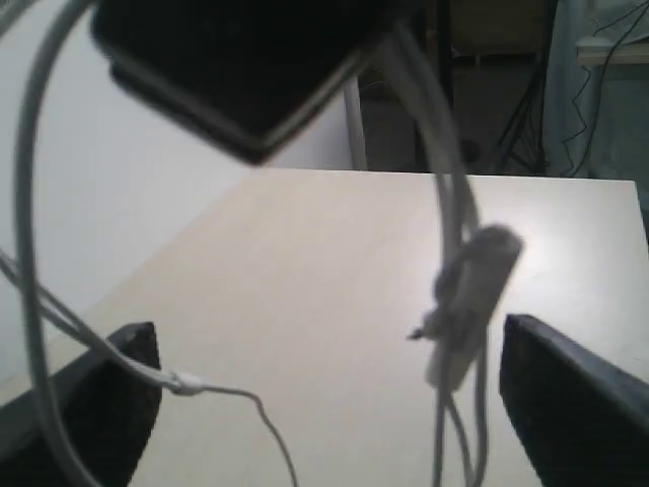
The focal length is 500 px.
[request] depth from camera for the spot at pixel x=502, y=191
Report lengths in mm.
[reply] Approximately 829 millimeters.
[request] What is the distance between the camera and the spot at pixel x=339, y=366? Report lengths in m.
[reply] Approximately 0.548 meters.
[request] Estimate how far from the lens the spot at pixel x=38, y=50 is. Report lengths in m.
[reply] Approximately 0.607 meters.
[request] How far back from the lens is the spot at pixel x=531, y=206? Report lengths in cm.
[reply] Approximately 77.5 centimeters.
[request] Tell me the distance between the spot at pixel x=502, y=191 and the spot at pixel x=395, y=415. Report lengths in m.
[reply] Approximately 0.477 meters.
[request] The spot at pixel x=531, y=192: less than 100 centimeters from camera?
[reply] Yep.
